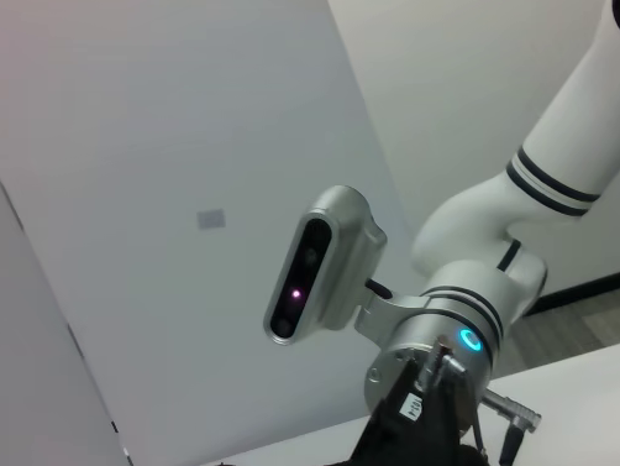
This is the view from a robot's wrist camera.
If I'm looking through this camera, how far away is the spot at x=614, y=303? Answer in a sentence.
The estimated depth of the spot at x=614, y=303 from the camera is 268.0 cm.
How far is the spot at x=25, y=383 away from the spot at x=364, y=30? Answer in a sentence.
The direct distance between the spot at x=25, y=383 and the spot at x=364, y=30 works out to 185.2 cm.
What's the distance from my viewpoint to the spot at x=54, y=29? Answer in a sentence.
The camera sees the spot at x=54, y=29 at a depth of 79.1 cm.
distance camera the spot at x=329, y=141
Answer in a sentence.
The spot at x=329, y=141 has a depth from the camera of 80.6 cm.
